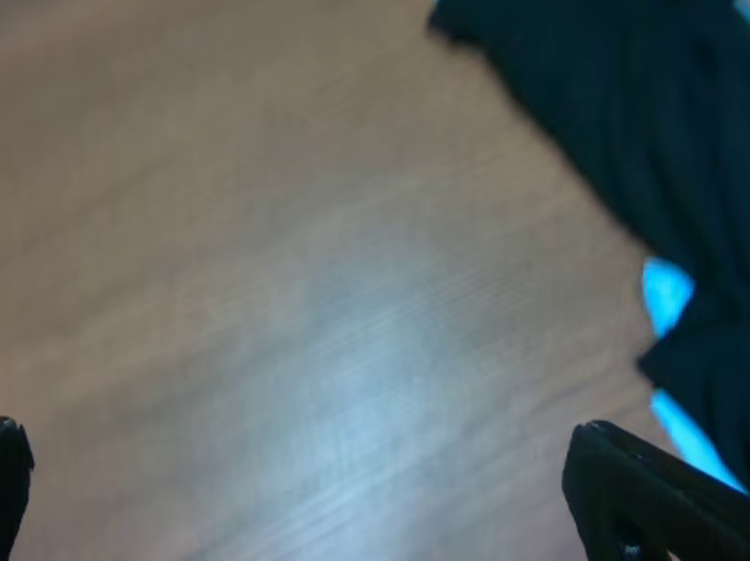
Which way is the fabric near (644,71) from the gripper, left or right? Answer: Pretty sure it's right.
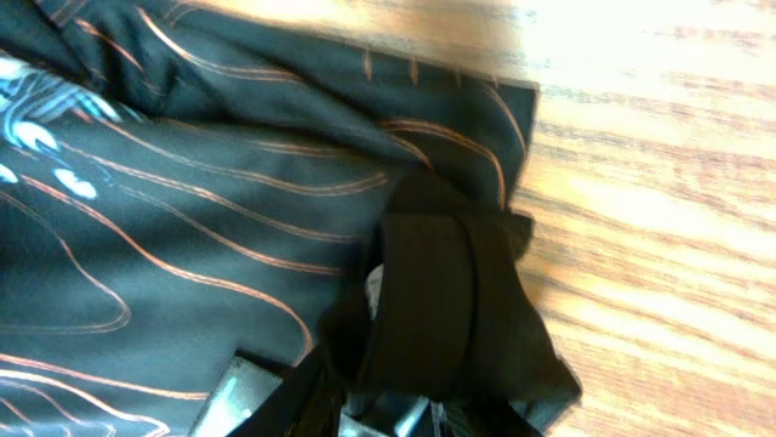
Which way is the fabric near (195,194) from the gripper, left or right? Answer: Pretty sure it's left.
